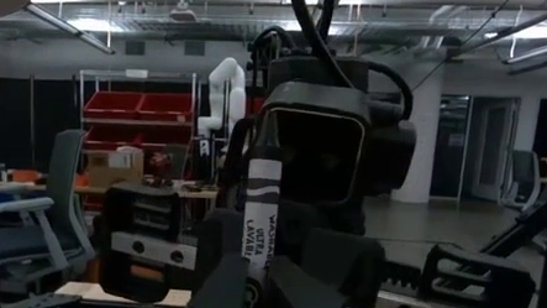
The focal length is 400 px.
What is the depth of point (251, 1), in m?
4.428
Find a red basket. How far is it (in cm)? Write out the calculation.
Position in the image: (111, 104)
Endpoints: (85, 105), (138, 105)
Size in the image = 138 − 85 = 53 px
True size ≈ 50.5 cm
Depth = focal length × true size / size in the image = 400 × 50.5 / 53 = 381.1 cm
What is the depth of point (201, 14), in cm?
469.4
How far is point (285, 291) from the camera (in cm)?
8.4
